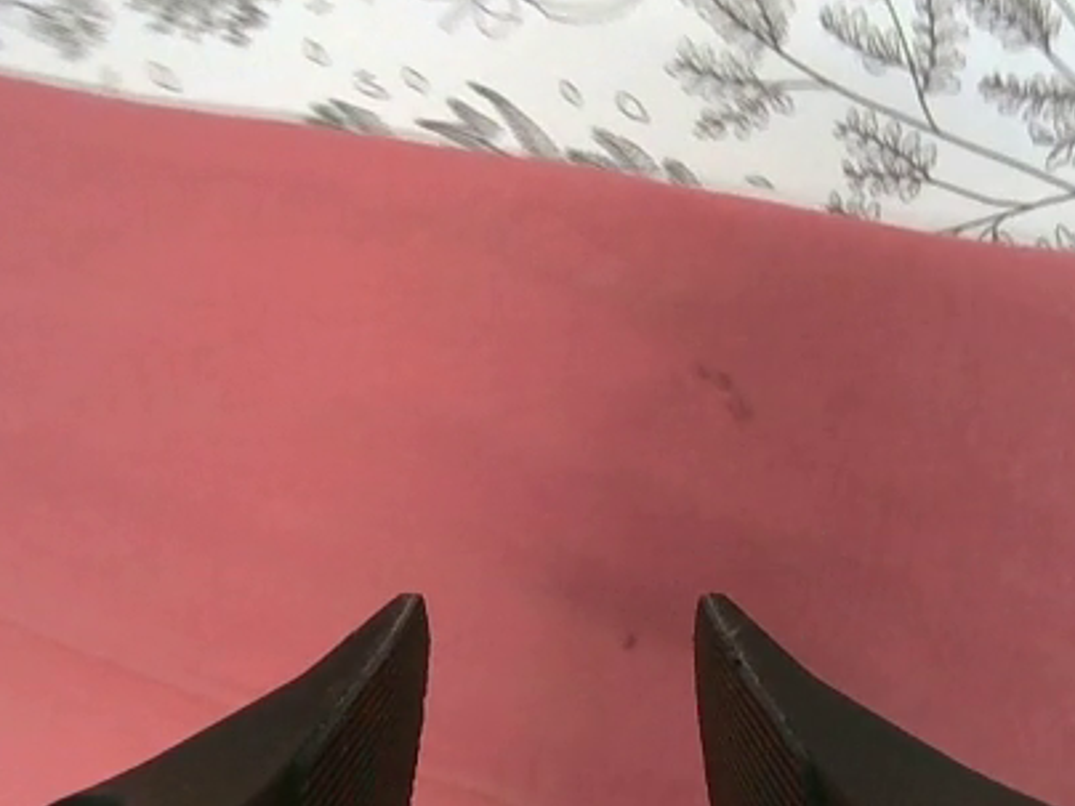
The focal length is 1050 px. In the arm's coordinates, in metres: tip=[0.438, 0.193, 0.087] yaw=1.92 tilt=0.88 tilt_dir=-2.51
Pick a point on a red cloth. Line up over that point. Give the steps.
Red cloth: pixel (107, 397)
Spot straight below the gripper: (661, 568)
Offset right in the picture ≈ -0.133 m
Offset up in the picture ≈ 0.035 m
Picture right, in the arm's axes = (cos(yaw), sin(yaw)) = (cos(1.92), sin(1.92)) = (-0.342, 0.940)
Picture up, in the arm's axes = (-sin(yaw), cos(yaw)) = (-0.940, -0.342)
Move = offset right × picture right + offset up × picture up = -0.133 × (-0.342, 0.940) + 0.035 × (-0.940, -0.342) = (0.013, -0.137) m
Goal = tip + move = (0.438, 0.193) + (0.013, -0.137) = (0.451, 0.056) m
Length of the move = √(0.013² + (-0.137)²) = 0.138 m
Lined up before the move (within 0.02 m)? 0.138 ≥ 0.02, so no
